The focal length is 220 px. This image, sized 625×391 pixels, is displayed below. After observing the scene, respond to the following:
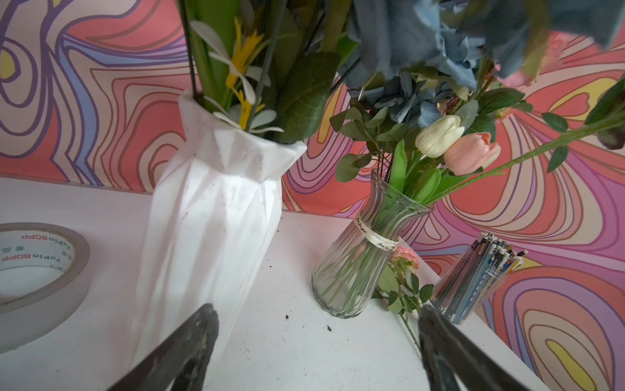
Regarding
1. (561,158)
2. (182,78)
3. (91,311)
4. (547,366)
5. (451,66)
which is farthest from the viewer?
(547,366)

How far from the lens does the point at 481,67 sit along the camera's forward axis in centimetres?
20.2

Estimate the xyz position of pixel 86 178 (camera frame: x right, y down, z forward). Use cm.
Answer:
(-37.4, -2.1, 35.8)

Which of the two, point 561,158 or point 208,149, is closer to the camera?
point 208,149

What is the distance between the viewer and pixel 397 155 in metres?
0.252

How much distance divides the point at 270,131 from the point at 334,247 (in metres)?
0.278

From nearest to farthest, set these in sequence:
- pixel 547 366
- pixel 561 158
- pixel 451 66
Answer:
1. pixel 451 66
2. pixel 561 158
3. pixel 547 366

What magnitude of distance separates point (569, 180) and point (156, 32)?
884 millimetres

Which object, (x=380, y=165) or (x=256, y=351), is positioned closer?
(x=256, y=351)

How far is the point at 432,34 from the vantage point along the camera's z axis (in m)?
0.079

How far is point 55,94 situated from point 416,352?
0.652m

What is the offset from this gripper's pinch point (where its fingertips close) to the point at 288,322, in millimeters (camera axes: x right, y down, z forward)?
(-36, 120, 210)

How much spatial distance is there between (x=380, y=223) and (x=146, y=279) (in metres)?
0.257

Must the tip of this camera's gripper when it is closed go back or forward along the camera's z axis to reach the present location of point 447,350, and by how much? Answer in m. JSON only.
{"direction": "back", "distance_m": 0.026}

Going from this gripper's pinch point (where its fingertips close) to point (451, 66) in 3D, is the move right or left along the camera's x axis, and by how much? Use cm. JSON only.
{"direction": "right", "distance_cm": 11.6}

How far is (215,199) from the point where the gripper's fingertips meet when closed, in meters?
0.071

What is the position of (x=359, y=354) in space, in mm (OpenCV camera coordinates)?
(66, 219, 316)

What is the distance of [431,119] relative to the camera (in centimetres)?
25.1

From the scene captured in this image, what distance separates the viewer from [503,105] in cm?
22.4

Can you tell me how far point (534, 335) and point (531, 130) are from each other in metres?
0.491

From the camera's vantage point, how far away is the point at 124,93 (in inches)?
13.13

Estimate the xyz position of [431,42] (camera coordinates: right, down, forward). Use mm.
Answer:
(44, -52, 81)

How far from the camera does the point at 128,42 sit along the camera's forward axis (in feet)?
1.015

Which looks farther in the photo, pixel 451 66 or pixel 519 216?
pixel 519 216

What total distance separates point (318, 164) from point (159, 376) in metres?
0.524

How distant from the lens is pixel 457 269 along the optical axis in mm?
485

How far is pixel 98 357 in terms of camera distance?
0.194 meters
